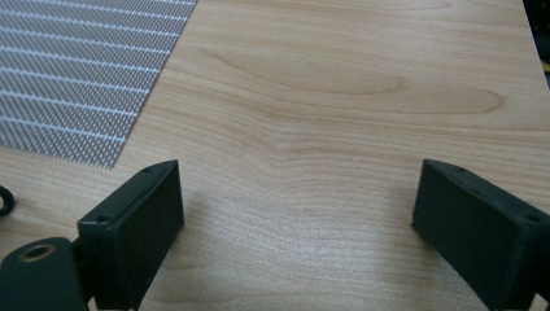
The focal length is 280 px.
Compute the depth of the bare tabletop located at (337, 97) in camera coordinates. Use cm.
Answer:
12.5 centimetres
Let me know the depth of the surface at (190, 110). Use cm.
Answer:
12.2 centimetres
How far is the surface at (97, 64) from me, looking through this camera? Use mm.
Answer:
135 millimetres
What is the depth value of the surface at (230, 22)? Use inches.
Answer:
5.8 inches
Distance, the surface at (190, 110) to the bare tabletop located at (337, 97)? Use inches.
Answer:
2.6 inches
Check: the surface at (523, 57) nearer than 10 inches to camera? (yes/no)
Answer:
yes
